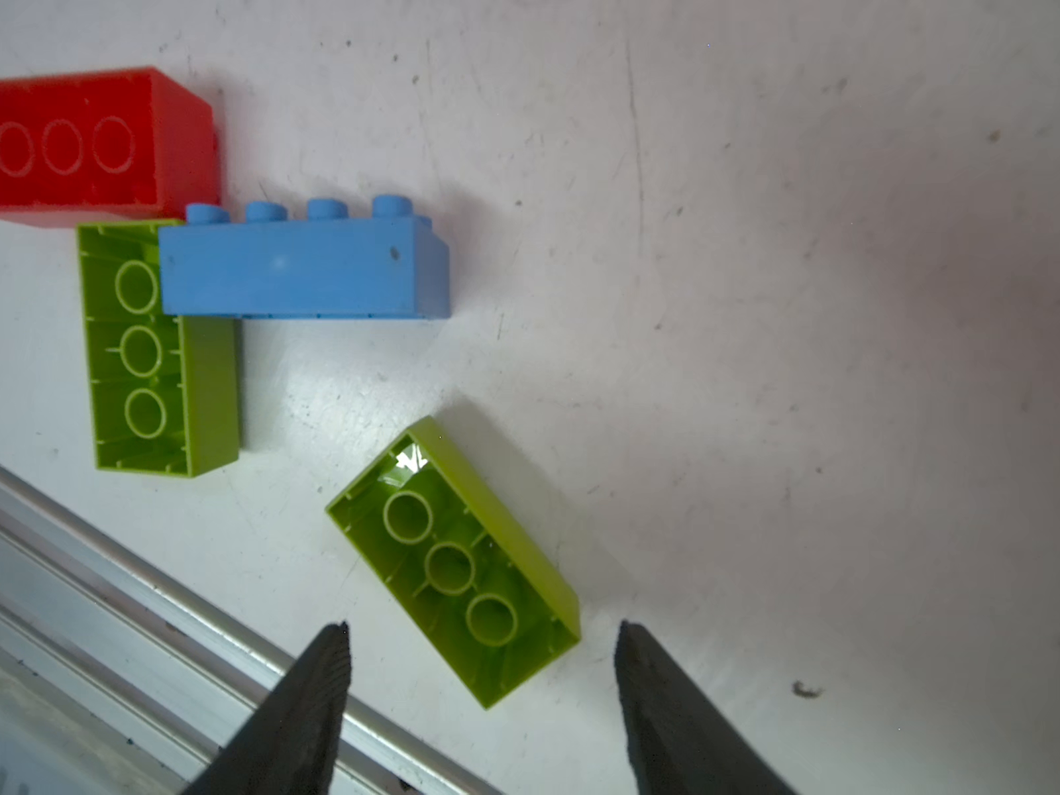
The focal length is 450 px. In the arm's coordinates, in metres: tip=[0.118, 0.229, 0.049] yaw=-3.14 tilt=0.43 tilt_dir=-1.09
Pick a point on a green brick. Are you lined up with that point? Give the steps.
Green brick: pixel (438, 536)
Going straight down, the gripper lands at: (487, 603)
Offset right in the picture ≈ -0.013 m
Offset up in the picture ≈ 0.015 m
Picture right, in the arm's axes = (cos(yaw), sin(yaw)) = (cos(-3.14), sin(-3.14)) = (-1.000, -0.002)
Picture up, in the arm's axes = (-sin(yaw), cos(yaw)) = (0.002, -1.000)
Move = offset right * picture right + offset up * picture up = -0.013 * (-1.000, -0.002) + 0.015 * (0.002, -1.000) = (0.013, -0.015) m
New position = tip + move = (0.118, 0.229) + (0.013, -0.015) = (0.131, 0.214) m
Length of the move = sqrt(0.013^2 + (-0.015)^2) = 0.01985 m
Lined up (within 0.02 m)? 0.01985 < 0.02, so yes
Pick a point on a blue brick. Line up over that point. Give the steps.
Blue brick: pixel (327, 266)
Going straight down, the gripper lands at: (487, 603)
Offset right in the picture ≈ -0.033 m
Offset up in the picture ≈ 0.076 m
Picture right, in the arm's axes = (cos(yaw), sin(yaw)) = (cos(-3.14), sin(-3.14)) = (-1.000, -0.002)
Picture up, in the arm's axes = (-sin(yaw), cos(yaw)) = (0.002, -1.000)
Move = offset right * picture right + offset up * picture up = -0.033 * (-1.000, -0.002) + 0.076 * (0.002, -1.000) = (0.033, -0.076) m
New position = tip + move = (0.118, 0.229) + (0.033, -0.076) = (0.151, 0.153) m
Length of the move = sqrt(0.033^2 + (-0.076)^2) = 0.083 m
Lined up before moving (within 0.02 m)? 0.083 >= 0.02, so no
